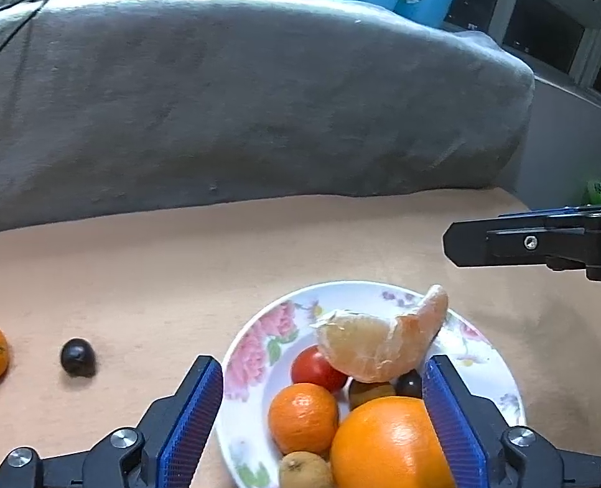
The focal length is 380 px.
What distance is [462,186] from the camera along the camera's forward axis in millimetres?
454

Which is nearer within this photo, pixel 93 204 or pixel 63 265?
pixel 63 265

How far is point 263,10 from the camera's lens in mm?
253

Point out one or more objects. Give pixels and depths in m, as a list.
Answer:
- small mandarin (303, 419): 0.167 m
- flowered plate (231, 447): 0.161 m
- brown longan (306, 479): 0.143 m
- dark grape (77, 357): 0.192 m
- cherry tomato (315, 369): 0.203 m
- grey blanket-covered cushion (206, 99): 0.284 m

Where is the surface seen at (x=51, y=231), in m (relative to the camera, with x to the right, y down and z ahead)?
(-0.217, -0.013, 0.284)

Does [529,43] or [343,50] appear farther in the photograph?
[529,43]

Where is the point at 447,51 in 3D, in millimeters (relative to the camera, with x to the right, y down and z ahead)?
(141, -192, 325)

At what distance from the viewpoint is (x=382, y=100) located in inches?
13.39

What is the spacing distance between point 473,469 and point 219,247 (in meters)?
0.26

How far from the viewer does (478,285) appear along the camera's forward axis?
1.046ft

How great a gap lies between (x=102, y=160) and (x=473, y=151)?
38.9 centimetres

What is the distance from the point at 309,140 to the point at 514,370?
0.26m

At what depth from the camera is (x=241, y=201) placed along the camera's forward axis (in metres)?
0.36

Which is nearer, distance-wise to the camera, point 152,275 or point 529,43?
point 152,275

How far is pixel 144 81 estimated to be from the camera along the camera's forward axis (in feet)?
0.83

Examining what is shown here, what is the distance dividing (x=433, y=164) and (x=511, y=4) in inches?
48.44

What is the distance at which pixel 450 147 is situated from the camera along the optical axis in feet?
1.32

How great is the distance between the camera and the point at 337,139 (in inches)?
13.92
